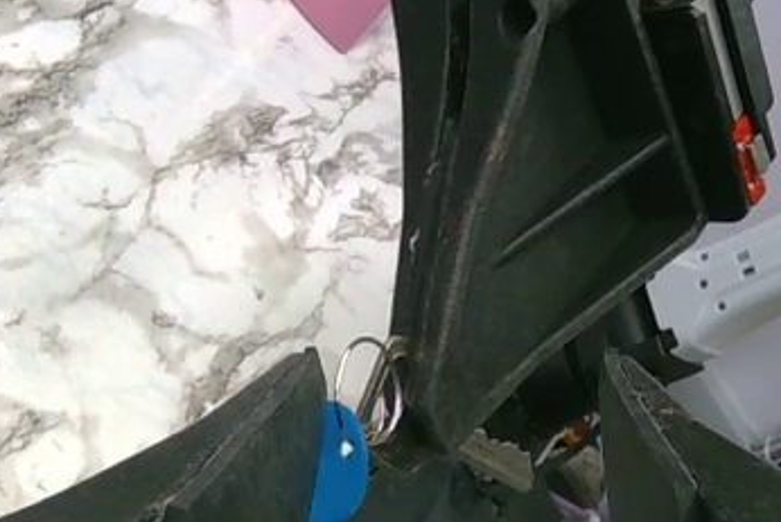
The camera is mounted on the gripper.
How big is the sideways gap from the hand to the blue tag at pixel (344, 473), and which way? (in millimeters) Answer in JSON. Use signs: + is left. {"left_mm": 19}
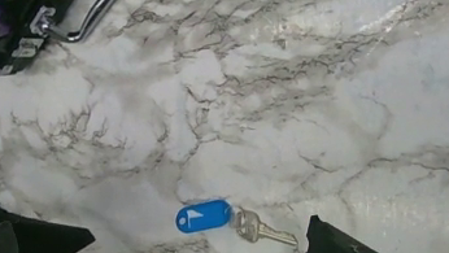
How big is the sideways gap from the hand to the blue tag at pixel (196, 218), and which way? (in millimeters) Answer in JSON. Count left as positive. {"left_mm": -20}
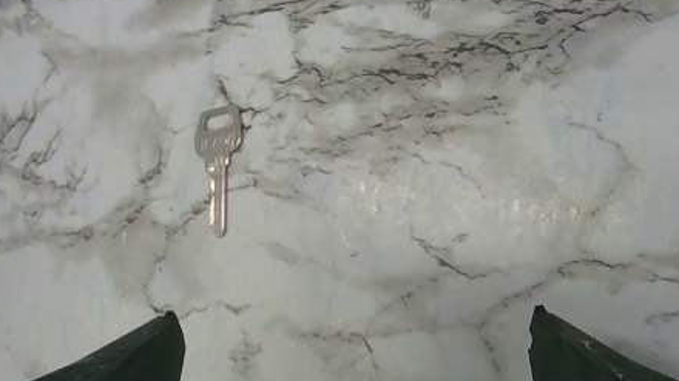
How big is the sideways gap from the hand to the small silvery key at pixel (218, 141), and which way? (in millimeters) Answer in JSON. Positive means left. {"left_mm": 59}
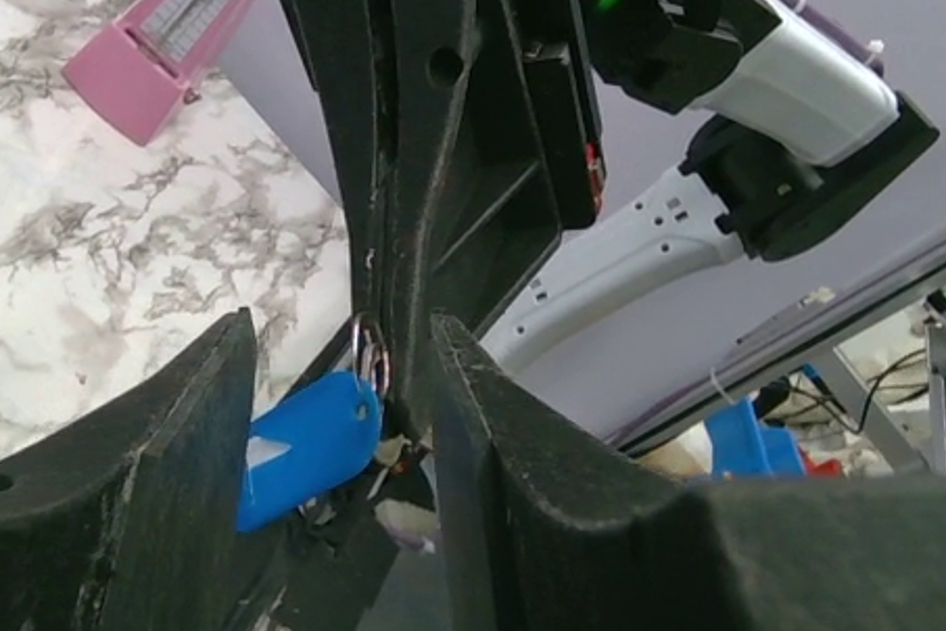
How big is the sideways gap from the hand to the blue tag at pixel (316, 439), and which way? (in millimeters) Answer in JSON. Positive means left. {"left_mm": 5}
